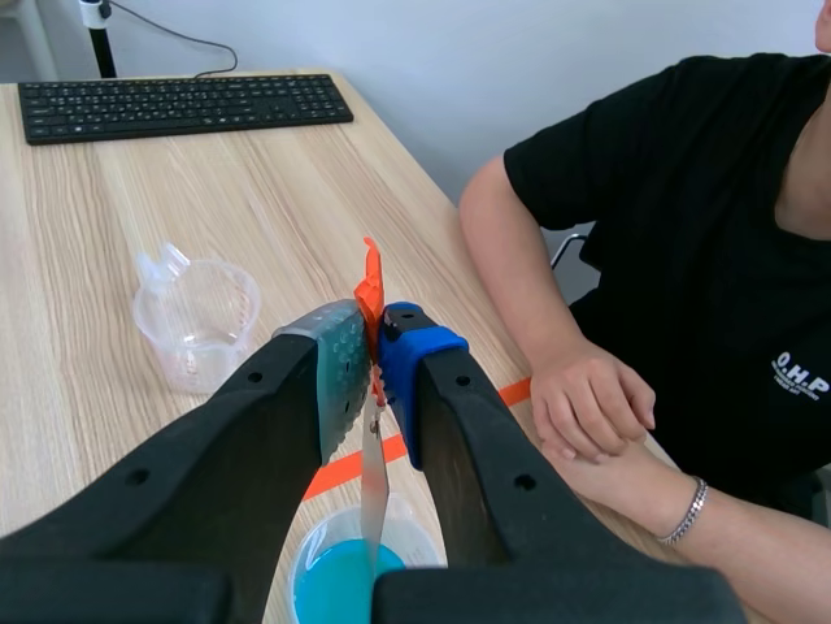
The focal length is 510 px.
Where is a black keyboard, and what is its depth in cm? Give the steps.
Location: (108, 109)
Endpoints: (22, 113), (346, 104)
Size in pixels = sqrt((346 - 22)**2 + (113 - 104)**2) = 324 px
True size ~ 41.2 cm
Distance = focal length * true size / size in pixels = 510 * 41.2 / 324 = 64.9 cm
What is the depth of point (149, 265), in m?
0.414
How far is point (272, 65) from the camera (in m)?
0.877
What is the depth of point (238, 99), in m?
0.721
